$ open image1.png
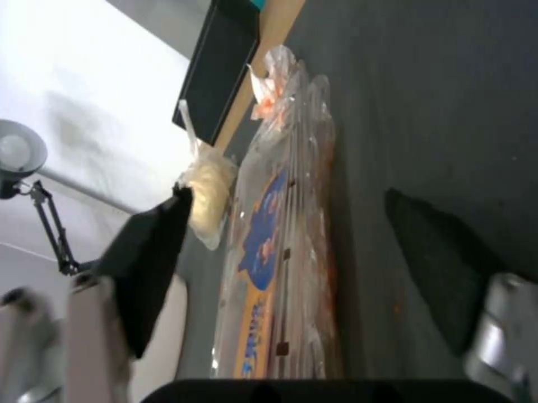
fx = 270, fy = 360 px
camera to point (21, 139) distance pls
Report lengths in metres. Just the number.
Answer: 0.648
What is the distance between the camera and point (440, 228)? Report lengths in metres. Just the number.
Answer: 0.096
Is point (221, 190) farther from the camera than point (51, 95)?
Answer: No.
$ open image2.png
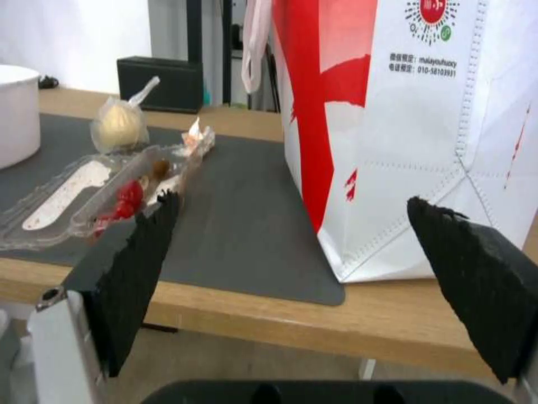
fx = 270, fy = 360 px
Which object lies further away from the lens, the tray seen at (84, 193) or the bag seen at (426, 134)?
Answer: tray
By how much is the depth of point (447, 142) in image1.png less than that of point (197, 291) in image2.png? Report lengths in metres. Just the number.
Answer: 0.141
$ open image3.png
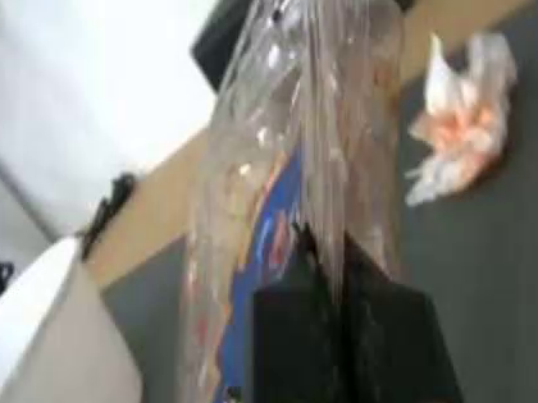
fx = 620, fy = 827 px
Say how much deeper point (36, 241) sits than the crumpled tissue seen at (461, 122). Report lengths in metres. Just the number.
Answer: 0.724
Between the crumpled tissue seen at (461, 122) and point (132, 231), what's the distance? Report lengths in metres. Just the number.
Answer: 0.531
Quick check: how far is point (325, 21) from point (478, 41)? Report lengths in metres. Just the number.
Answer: 0.220
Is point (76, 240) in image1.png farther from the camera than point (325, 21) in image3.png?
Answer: Yes.
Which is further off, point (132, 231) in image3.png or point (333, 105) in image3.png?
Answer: point (132, 231) in image3.png
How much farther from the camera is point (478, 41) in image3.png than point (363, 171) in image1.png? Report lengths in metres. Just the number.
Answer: 0.188
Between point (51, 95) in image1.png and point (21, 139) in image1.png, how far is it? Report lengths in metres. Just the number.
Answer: 0.126
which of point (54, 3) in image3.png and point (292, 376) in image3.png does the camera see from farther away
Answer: point (54, 3) in image3.png
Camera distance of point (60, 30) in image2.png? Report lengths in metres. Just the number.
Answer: 0.828
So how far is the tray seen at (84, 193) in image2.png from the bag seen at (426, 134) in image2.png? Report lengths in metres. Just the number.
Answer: 0.397
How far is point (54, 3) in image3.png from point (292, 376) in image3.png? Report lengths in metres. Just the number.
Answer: 0.842
